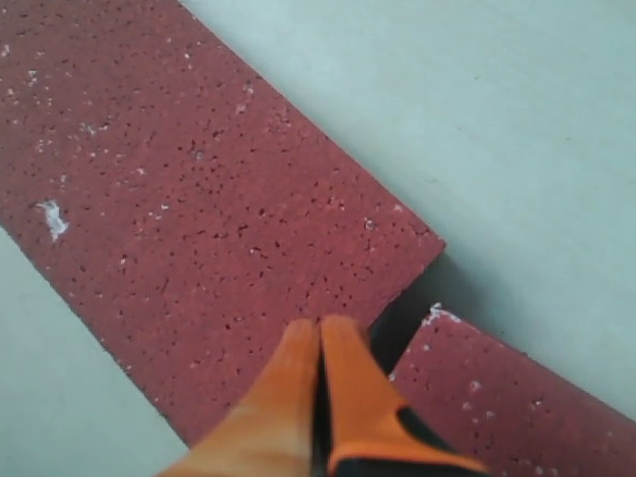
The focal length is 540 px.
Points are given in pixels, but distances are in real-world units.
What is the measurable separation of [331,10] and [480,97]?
0.083m

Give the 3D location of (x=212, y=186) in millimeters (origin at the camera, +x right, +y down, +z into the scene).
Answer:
(-41, -20, 208)

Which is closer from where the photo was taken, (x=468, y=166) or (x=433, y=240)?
(x=433, y=240)

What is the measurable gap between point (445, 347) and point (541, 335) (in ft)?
0.209

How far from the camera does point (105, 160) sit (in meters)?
0.219

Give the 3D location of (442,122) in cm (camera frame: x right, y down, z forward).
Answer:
(5.6, -5.2, 24.0)

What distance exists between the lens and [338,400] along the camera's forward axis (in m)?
0.084

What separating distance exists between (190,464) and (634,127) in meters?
0.227

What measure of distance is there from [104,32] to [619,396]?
0.846 feet

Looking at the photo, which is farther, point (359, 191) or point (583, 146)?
point (583, 146)

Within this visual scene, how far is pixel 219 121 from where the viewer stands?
211 millimetres

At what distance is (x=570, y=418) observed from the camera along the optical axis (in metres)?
0.173

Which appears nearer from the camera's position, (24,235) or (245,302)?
(245,302)

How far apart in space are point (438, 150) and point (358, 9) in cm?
7.9

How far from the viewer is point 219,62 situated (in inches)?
8.41

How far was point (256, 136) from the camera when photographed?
0.207m

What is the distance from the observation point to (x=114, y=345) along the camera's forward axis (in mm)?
211

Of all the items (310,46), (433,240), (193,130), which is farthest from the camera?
(310,46)

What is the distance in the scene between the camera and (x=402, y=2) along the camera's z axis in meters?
0.248

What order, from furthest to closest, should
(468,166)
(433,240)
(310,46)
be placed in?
(310,46), (468,166), (433,240)

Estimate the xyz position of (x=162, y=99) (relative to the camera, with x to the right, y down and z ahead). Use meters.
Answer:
(-0.063, -0.056, 0.216)

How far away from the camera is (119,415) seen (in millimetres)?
261
